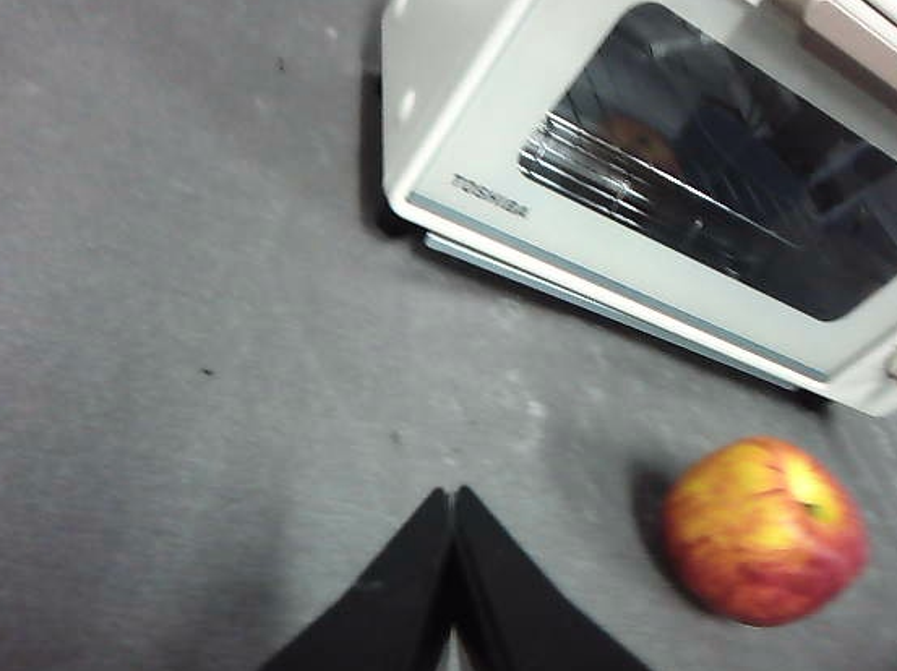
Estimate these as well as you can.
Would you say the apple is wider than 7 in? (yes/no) No
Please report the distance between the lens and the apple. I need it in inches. About 11.2 in
